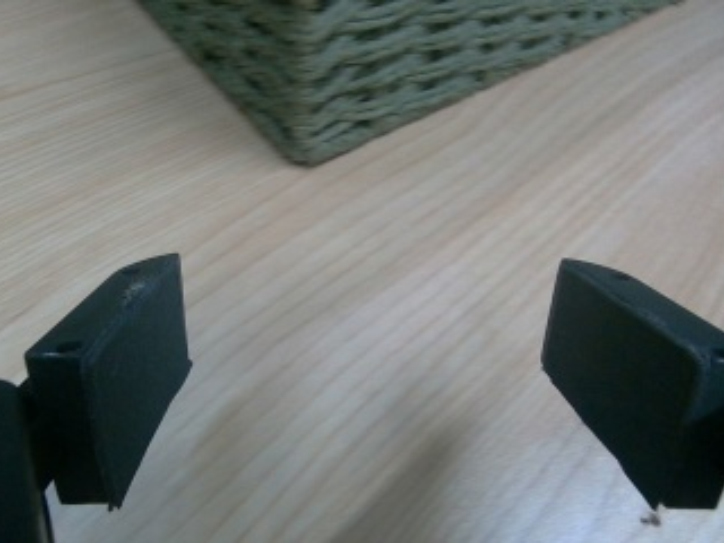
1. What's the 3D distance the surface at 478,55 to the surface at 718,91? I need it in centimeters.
12
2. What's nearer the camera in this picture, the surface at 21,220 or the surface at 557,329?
surface at 557,329
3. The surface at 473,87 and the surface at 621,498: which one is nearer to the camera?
surface at 621,498
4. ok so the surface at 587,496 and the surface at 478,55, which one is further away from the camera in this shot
surface at 478,55
